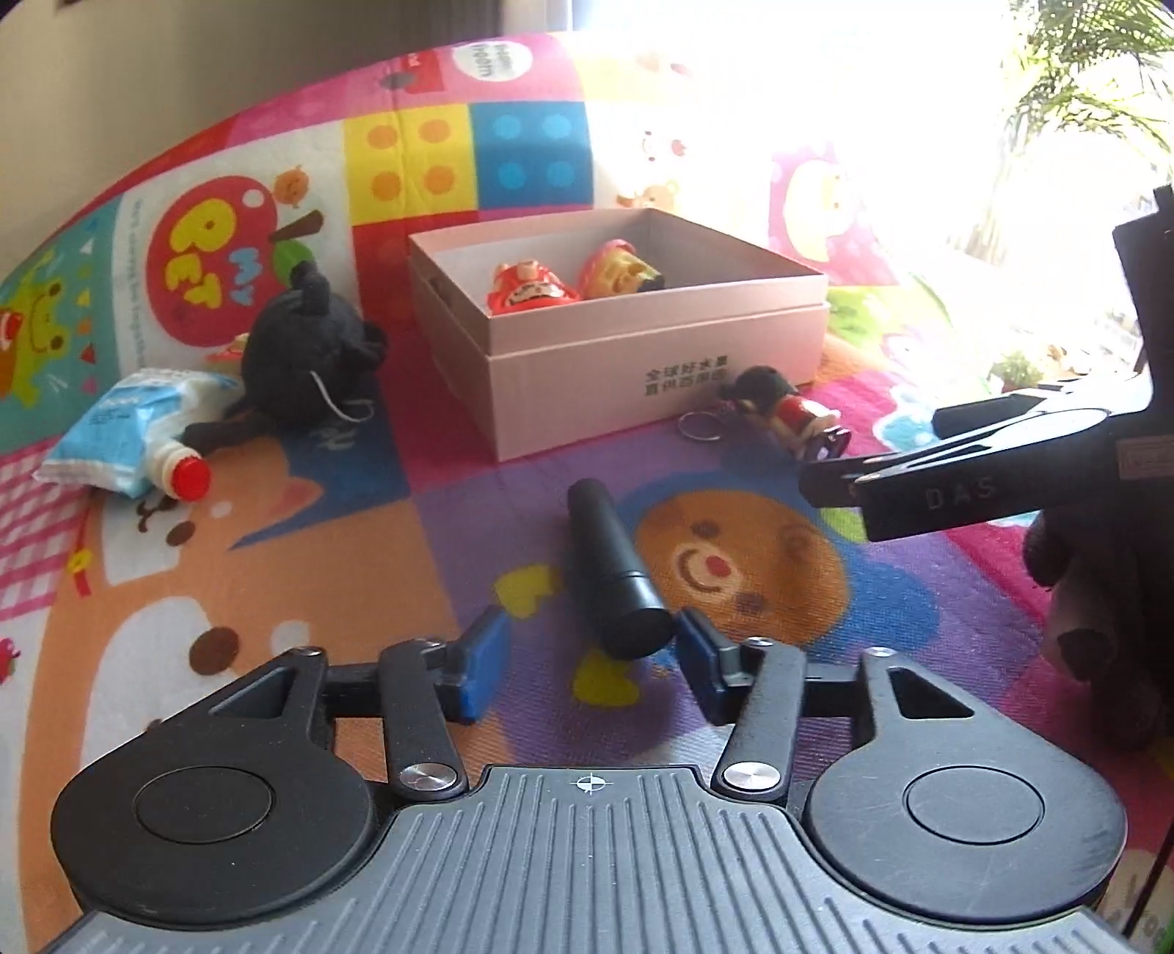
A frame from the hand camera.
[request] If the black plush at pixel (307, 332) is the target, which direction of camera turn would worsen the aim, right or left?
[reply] Right.
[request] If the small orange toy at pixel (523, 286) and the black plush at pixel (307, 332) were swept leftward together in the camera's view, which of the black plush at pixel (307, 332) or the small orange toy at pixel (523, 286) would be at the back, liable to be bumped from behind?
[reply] The small orange toy.
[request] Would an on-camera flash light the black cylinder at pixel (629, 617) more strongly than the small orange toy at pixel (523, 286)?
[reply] Yes.
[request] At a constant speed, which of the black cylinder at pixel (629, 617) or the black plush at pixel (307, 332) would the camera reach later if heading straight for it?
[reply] The black plush.
